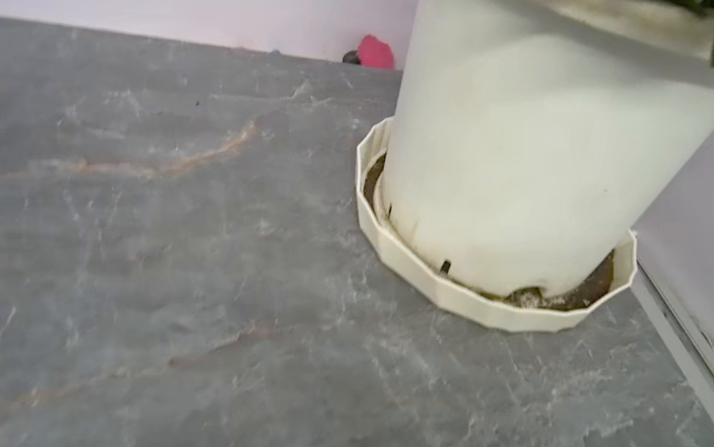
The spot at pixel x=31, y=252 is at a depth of 8.6 in.
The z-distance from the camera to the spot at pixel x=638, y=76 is 6.0 in.
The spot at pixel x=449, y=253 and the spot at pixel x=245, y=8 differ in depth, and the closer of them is the spot at pixel x=449, y=253.
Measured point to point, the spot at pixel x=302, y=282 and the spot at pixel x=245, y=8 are 9.3 in apart.
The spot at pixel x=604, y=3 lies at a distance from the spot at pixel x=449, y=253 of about 4.5 in.
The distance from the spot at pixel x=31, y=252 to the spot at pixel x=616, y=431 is 10.8 in.
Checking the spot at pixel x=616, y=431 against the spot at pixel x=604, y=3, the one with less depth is the spot at pixel x=604, y=3.
